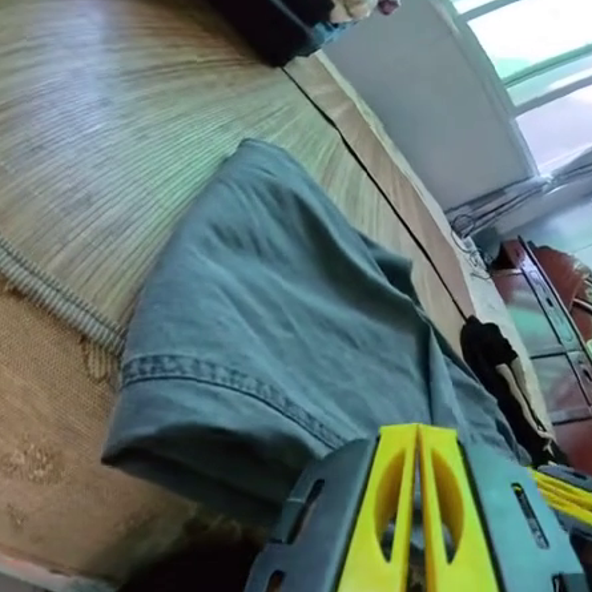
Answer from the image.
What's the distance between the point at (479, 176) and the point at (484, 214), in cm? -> 27.1 cm
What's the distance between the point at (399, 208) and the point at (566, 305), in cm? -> 132.2 cm
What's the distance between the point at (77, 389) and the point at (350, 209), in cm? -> 47.7 cm
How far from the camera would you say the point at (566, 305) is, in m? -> 1.620 m
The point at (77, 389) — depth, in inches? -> 5.7 in
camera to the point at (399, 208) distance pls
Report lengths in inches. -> 36.2 in
